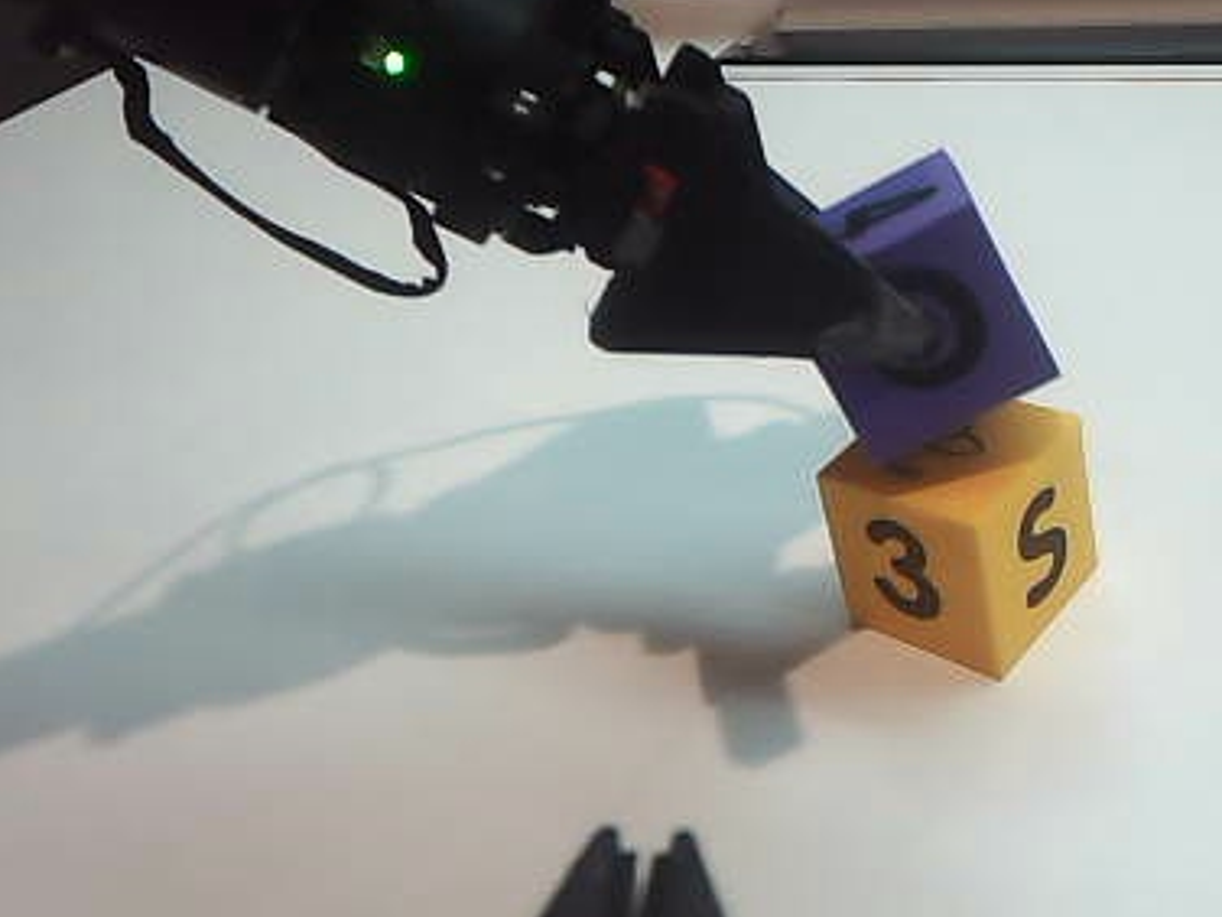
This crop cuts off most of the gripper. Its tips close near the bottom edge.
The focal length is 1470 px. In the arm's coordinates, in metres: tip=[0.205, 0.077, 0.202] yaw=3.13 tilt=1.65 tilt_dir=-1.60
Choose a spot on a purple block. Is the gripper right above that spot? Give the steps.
Purple block: at (931, 313)
Where the gripper would land: below the picture
Gap right in the picture ≈ 0.023 m
Gap up in the picture ≈ 0.241 m
Picture right, in the arm's axes = (cos(yaw), sin(yaw)) = (cos(3.13), sin(3.13)) = (-1.000, 0.012)
Picture up, in the arm's axes = (-sin(yaw), cos(yaw)) = (-0.012, -1.000)
Move = gap right · picture right + gap up · picture up = 0.023 · (-1.000, 0.012) + 0.241 · (-0.012, -1.000) = (-0.026, -0.241) m
Goal = tip + move = (0.205, 0.077) + (-0.026, -0.241) = (0.179, -0.164) m
Length of the move = √((-0.026)² + (-0.241)²) = 0.242 m
Lined up (within 0.02 m)? 0.242 ≥ 0.02, so no
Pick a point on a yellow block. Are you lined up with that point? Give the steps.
Yellow block: at (960, 541)
Where the gripper would land: below the picture
Gap right in the picture ≈ 0.022 m
Gap up in the picture ≈ 0.225 m
Picture right, in the arm's axes = (cos(yaw), sin(yaw)) = (cos(3.13), sin(3.13)) = (-1.000, 0.012)
Picture up, in the arm's axes = (-sin(yaw), cos(yaw)) = (-0.012, -1.000)
Move = gap right · picture right + gap up · picture up = 0.022 · (-1.000, 0.012) + 0.225 · (-0.012, -1.000) = (-0.025, -0.225) m
Goal = tip + move = (0.205, 0.077) + (-0.025, -0.225) = (0.180, -0.148) m
Length of the move = √((-0.025)² + (-0.225)²) = 0.226 m
Lined up (within 0.02 m)? 0.226 ≥ 0.02, so no
